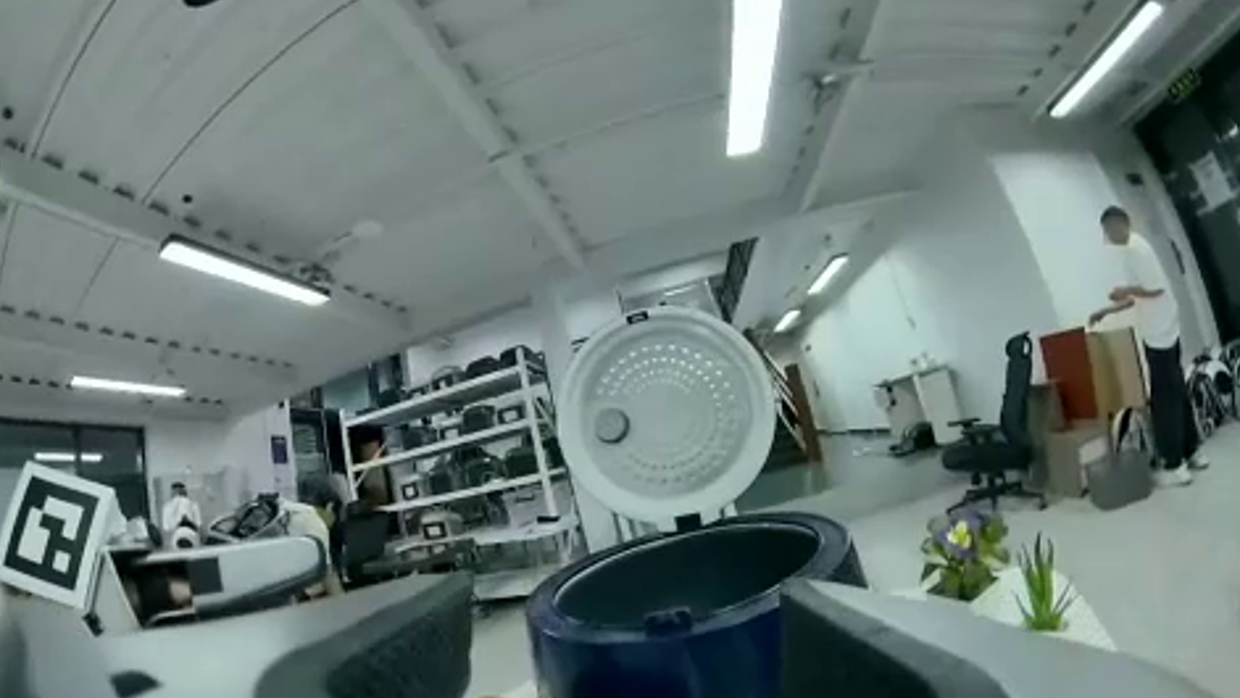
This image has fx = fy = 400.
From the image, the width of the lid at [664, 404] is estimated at 26.1 centimetres.
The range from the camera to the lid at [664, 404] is 48.3 centimetres.
